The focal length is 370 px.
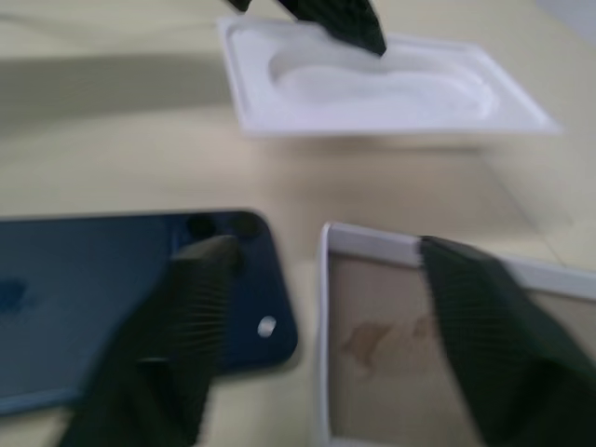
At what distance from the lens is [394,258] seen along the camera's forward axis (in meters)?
0.172

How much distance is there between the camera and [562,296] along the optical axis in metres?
0.175

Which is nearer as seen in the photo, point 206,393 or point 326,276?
point 206,393

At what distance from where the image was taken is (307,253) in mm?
168

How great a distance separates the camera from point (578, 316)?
168mm

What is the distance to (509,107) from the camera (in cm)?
21.3

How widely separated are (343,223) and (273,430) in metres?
0.093

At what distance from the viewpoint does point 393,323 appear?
15.1cm

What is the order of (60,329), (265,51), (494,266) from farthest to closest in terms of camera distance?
(265,51) → (60,329) → (494,266)

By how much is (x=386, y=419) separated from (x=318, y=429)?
0.025 meters

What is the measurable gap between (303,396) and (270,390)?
0.038 ft

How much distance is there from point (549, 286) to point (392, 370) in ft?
0.326

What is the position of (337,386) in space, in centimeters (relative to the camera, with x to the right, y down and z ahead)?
(1.6, 5.9, 13.1)

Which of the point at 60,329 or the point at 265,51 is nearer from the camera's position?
the point at 60,329

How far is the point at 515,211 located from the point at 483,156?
0.049 metres

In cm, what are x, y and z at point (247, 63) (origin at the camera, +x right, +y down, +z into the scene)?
(-2.3, -7.9, 18.3)

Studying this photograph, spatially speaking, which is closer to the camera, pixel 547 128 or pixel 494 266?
pixel 494 266

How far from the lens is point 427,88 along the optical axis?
215 mm

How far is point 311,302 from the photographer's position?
15.3cm

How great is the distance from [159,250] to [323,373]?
0.083 m

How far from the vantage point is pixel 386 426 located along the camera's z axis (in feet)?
0.409

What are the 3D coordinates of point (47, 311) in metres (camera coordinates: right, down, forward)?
(-0.089, 0.032, 0.131)

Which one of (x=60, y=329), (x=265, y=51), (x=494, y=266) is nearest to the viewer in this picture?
(x=494, y=266)
